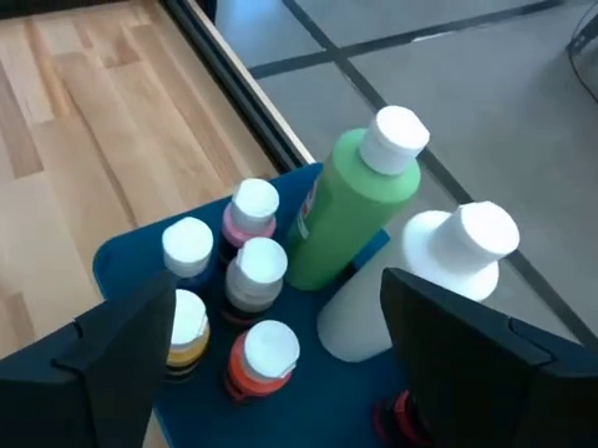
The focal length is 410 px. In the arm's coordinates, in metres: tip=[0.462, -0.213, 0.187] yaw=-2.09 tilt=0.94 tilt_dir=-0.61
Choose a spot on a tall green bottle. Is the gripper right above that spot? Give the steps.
Tall green bottle: pixel (351, 205)
Going straight down, the gripper lands at: (241, 380)
Gap right in the image ≈ 0.052 m
Gap up in the image ≈ 0.080 m
Image right, in the arm's axes = (cos(yaw), sin(yaw)) = (cos(-2.09), sin(-2.09)) = (-0.496, -0.868)
Image up, in the arm's axes = (-sin(yaw), cos(yaw)) = (0.868, -0.496)
Move = gap right × image right + gap up × image up = 0.052 × (-0.496, -0.868) + 0.080 × (0.868, -0.496) = (0.044, -0.085) m
New position = tip + move = (0.462, -0.213) + (0.044, -0.085) = (0.506, -0.298) m
Length of the move = √(0.044² + (-0.085)²) = 0.096 m
Lined up (within 0.02 m)? 0.096 ≥ 0.02, so no
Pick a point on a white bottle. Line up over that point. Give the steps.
White bottle: pixel (361, 311)
Going straight down, the gripper lands at: (241, 380)
Gap right in the image ≈ 0.072 m
Gap up in the image ≈ 0.043 m
Image right, in the arm's axes = (cos(yaw), sin(yaw)) = (cos(-2.09), sin(-2.09)) = (-0.496, -0.868)
Image up, in the arm's axes = (-sin(yaw), cos(yaw)) = (0.868, -0.496)
Move = gap right × image right + gap up × image up = 0.072 × (-0.496, -0.868) + 0.043 × (0.868, -0.496) = (0.002, -0.084) m
New position = tip + move = (0.462, -0.213) + (0.002, -0.084) = (0.464, -0.297) m
Length of the move = √(0.002² + (-0.084)²) = 0.084 m
Lined up before moving (within 0.02 m)? 0.084 ≥ 0.02, so no
